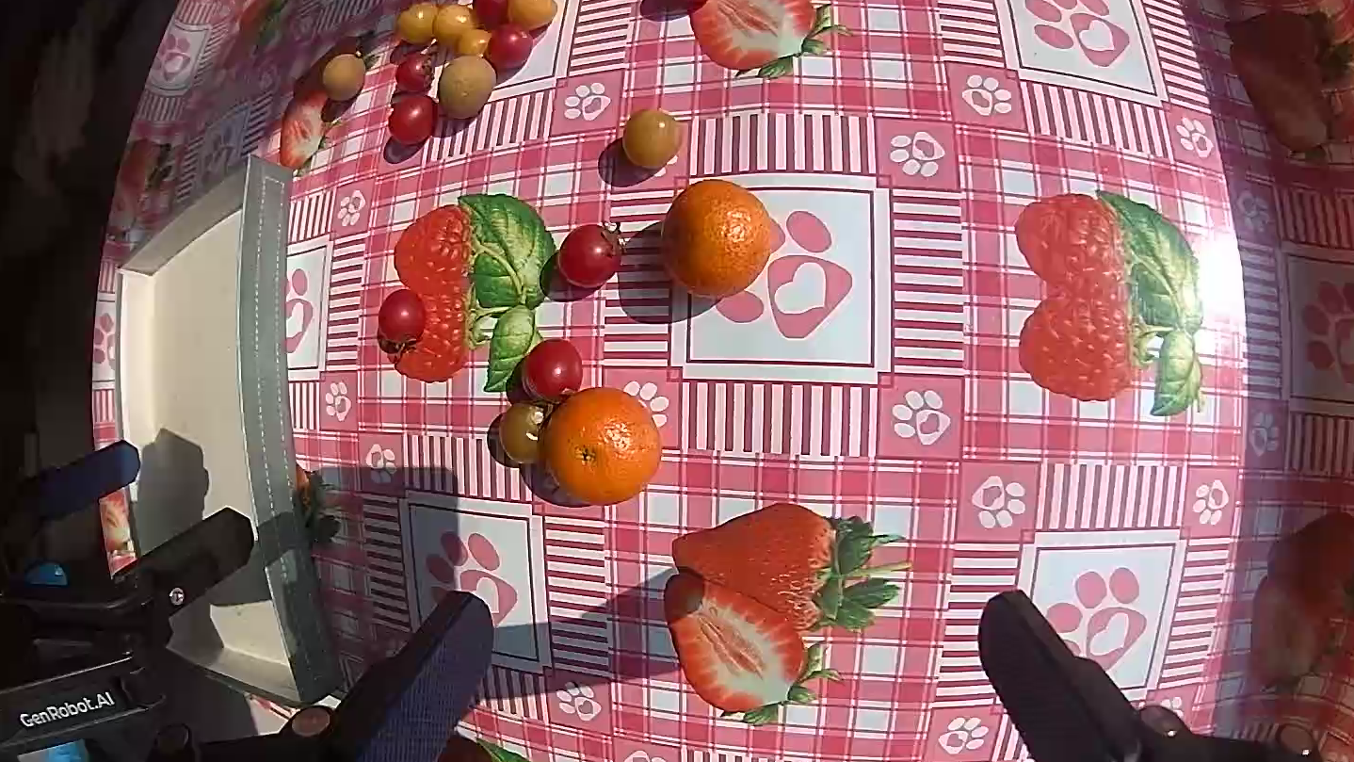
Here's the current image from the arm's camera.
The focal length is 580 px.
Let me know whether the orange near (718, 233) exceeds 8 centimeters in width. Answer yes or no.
No.
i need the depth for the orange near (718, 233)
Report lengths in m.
0.163 meters.
